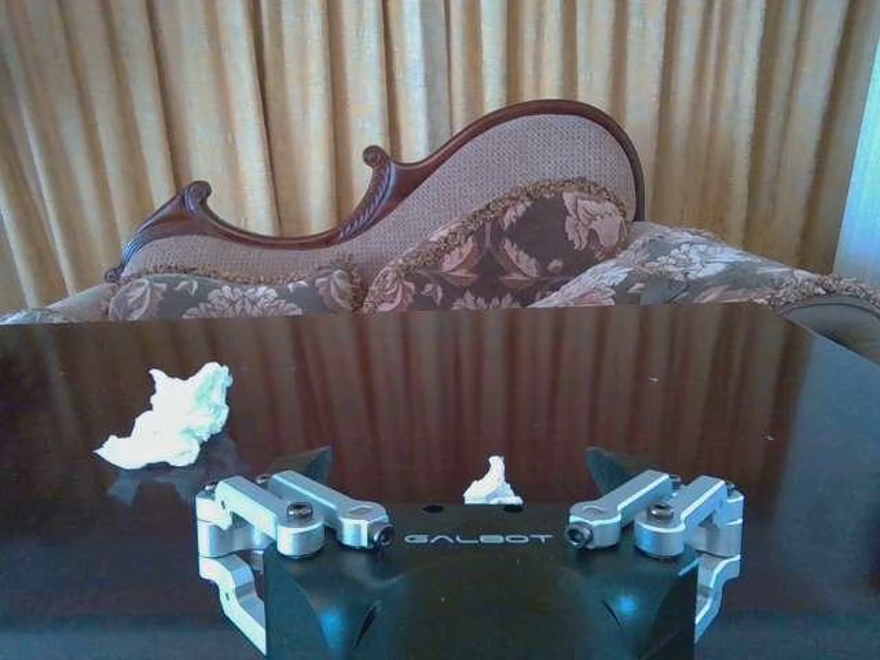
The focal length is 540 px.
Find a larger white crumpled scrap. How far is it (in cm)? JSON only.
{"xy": [172, 417], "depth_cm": 30.1}
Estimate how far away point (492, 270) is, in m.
1.41
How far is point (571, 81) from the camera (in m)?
2.05
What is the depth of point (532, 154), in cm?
155.1
